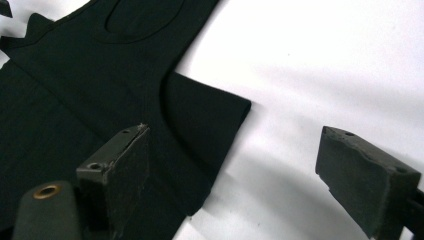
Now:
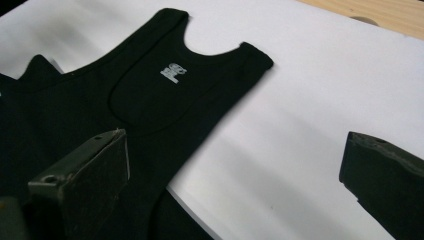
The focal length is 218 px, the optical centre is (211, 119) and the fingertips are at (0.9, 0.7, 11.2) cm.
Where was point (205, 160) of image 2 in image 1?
[208, 38]
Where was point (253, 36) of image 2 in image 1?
out of view
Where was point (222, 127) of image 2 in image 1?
[219, 10]
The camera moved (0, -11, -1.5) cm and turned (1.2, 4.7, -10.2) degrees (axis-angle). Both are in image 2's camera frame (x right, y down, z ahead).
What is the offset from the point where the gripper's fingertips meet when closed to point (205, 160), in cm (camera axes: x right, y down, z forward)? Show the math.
In image 1: (208, 38)
Lens distortion: small
With the camera's turn undone = (208, 38) rotated by (-1.2, -4.7, 10.2) degrees = (204, 42)
Parallax in y = 42 − 160 = -118 px
Pixels from centre = 42 − 119 = -77 px
Depth = (focal length × move down − pixels from centre × move ahead) ÷ parallax = (218 × (-11) − (-77) × (-1.5)) ÷ (-118) = (-2398 − 115.5) ÷ (-118) = -2513.5 ÷ (-118) = 21.3 cm
Right of the camera = (x − centre x) × depth ÷ focal length = (205 − 211) × 21.3 ÷ 218 = -0.6 cm
Down from the camera = (y − centre y) × depth ÷ focal length = (160 − 119) × 21.3 ÷ 218 = 4.0 cm
From the fingertips = (right, down, depth) − fingertips = (-0.6, 4.0, 21.3) − (0.9, 0.7, 11.2) = (-1.5, 3.3, 10.1) cm
If I closed now, would that point be between the fingertips? no
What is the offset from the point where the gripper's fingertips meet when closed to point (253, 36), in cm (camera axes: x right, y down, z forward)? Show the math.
In image 1: out of view, so can't triangulate
Depth by eye ≈ 28.1 cm
Right of the camera = (x − centre x) × depth ÷ focal length = (253 − 211) × 28.1 ÷ 218 = 5.4 cm
Down from the camera = (y − centre y) × depth ÷ focal length = (36 − 119) × 28.1 ÷ 218 = -10.7 cm
From the fingertips = (right, down, depth) − fingertips = (5.4, -10.7, 28.1) − (0.9, 0.7, 11.2) = (4.5, -11.4, 16.9) cm
If I closed now, would that point be between the fingertips? no
